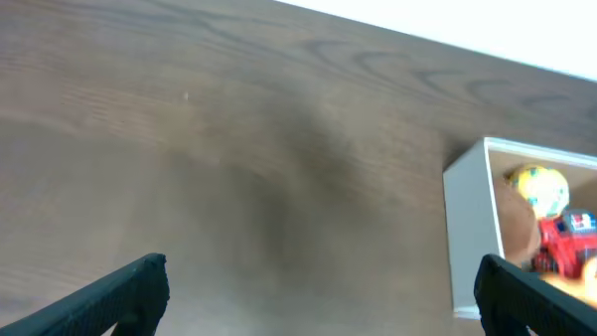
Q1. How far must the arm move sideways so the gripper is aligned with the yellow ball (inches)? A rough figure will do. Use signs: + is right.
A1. 11

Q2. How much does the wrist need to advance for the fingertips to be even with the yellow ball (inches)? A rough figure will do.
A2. 10

